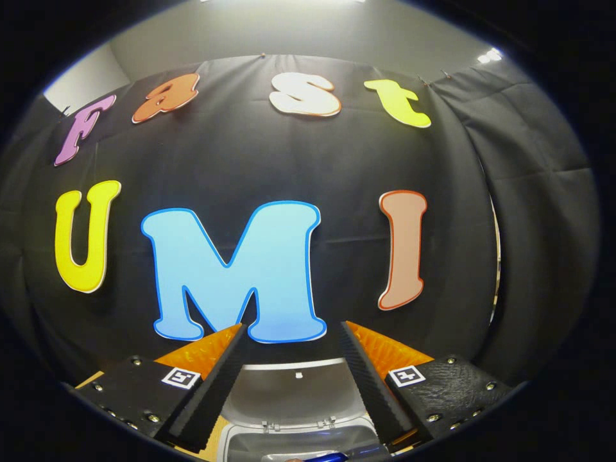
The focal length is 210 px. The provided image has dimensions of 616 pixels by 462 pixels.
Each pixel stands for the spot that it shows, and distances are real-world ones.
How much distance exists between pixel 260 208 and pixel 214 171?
5.00 inches

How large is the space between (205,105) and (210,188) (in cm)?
27.0

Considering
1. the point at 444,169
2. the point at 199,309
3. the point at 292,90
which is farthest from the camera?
the point at 444,169

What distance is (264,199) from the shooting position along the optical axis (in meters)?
0.351

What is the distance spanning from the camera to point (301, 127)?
394 mm

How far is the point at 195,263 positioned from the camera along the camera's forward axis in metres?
0.306

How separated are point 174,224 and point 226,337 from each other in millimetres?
283

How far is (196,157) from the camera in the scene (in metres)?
0.339

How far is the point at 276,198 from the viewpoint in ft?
1.168

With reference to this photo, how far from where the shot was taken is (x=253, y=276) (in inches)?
12.63

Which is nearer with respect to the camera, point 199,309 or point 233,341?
point 233,341

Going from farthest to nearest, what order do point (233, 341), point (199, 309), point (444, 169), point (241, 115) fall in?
1. point (444, 169)
2. point (241, 115)
3. point (199, 309)
4. point (233, 341)

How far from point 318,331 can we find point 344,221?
239mm

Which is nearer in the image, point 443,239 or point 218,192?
point 218,192

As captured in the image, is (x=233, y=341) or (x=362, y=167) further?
(x=362, y=167)

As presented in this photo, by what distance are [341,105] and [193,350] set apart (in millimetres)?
588

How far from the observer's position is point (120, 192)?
29.0 centimetres

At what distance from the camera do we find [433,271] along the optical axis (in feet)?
1.485

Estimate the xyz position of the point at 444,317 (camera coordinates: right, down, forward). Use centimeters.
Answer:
(41.1, 28.0, 45.1)

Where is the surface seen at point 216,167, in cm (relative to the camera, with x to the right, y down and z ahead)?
(-17.2, -13.9, 34.4)

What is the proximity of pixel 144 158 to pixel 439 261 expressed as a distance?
773 millimetres

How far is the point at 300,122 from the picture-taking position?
396 mm

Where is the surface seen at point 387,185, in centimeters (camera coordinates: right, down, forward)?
(17.3, -11.2, 41.2)
